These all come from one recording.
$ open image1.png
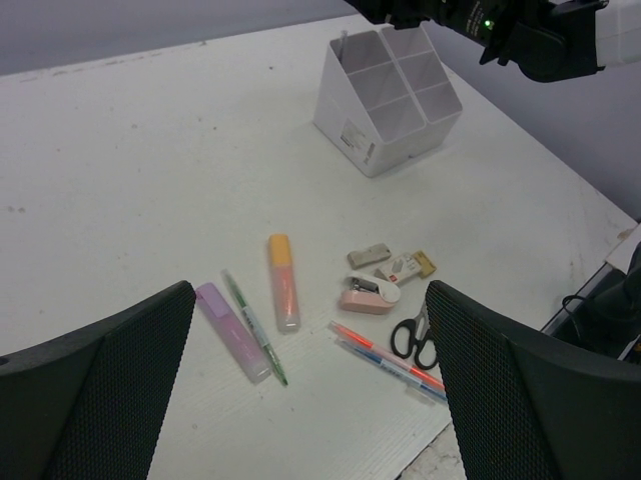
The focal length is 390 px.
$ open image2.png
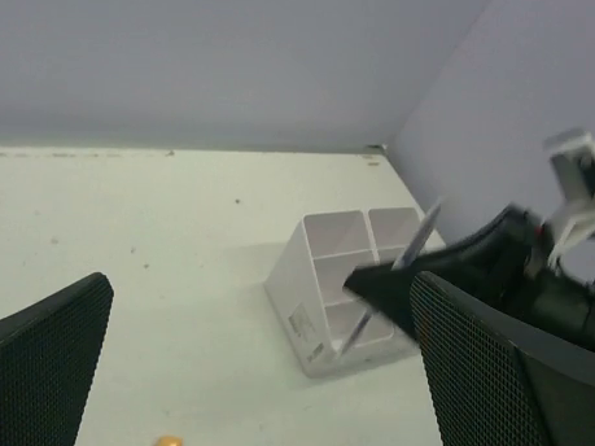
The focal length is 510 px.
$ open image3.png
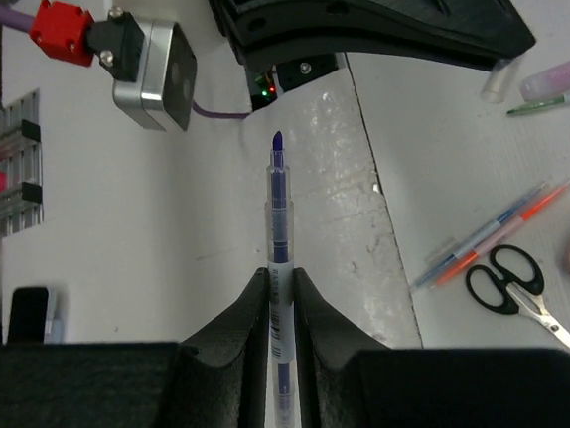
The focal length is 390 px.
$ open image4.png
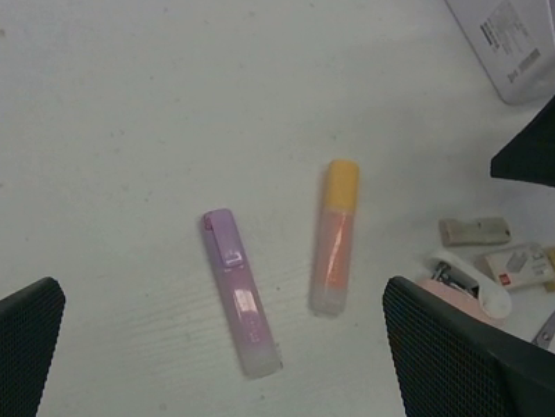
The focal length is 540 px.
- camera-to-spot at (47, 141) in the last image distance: 0.388 m
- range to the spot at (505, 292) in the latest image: 0.394 m
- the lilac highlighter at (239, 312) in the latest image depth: 0.362 m
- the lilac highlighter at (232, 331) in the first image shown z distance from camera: 0.396 m
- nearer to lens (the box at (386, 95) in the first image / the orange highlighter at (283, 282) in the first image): the orange highlighter
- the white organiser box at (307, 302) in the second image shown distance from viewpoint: 0.583 m
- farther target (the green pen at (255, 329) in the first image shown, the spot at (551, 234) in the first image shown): the spot at (551, 234) in the first image shown
